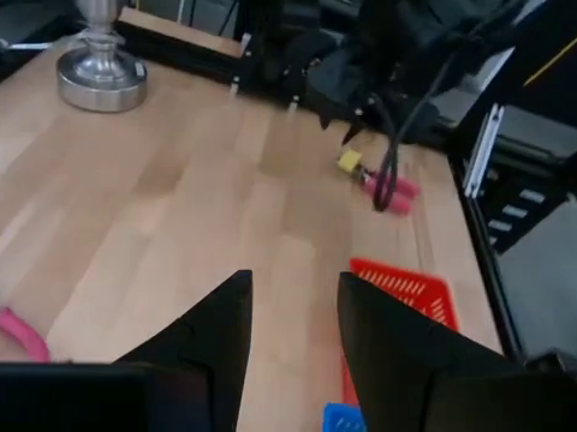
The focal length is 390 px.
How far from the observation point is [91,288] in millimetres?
367

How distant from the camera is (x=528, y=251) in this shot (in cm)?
212.3

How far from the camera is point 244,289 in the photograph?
0.091 meters

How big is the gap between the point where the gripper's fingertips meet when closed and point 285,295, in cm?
33.1

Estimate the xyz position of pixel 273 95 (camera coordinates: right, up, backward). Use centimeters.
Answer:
(-2.9, 21.7, -70.2)

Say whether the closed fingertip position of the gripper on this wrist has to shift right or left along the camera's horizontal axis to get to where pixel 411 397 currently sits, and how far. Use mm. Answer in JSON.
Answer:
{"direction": "right", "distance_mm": 19}

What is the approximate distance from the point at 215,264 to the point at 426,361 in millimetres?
387

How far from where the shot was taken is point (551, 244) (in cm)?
223.2

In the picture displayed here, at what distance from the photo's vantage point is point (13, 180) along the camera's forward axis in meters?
0.422

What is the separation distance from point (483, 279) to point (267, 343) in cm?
33.9

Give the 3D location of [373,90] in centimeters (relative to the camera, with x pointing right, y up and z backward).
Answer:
(8.7, 13.1, -41.5)

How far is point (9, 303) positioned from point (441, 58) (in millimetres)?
443

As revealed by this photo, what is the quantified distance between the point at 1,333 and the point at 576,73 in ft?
12.895

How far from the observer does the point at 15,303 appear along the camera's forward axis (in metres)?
0.334

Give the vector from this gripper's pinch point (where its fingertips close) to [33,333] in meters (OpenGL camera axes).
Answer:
(-0.218, -0.079, -0.200)

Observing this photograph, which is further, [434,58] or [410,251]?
[410,251]

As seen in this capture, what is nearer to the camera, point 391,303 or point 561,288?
point 391,303

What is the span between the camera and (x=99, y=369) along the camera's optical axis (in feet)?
0.112

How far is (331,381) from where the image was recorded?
15.14 inches

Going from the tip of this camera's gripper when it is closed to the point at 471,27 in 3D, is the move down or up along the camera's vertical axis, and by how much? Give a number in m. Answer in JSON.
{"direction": "up", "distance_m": 0.184}

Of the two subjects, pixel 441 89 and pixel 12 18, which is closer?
pixel 441 89

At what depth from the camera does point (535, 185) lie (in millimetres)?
769

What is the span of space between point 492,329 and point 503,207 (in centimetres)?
38.9

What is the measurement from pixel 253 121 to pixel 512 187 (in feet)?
1.689

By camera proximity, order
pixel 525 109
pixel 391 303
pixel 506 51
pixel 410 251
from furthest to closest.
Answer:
pixel 525 109 > pixel 506 51 > pixel 410 251 > pixel 391 303

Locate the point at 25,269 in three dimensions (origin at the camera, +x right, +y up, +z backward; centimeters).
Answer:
(-25.7, -5.2, -35.8)

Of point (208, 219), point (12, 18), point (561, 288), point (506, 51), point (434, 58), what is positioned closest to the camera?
point (434, 58)
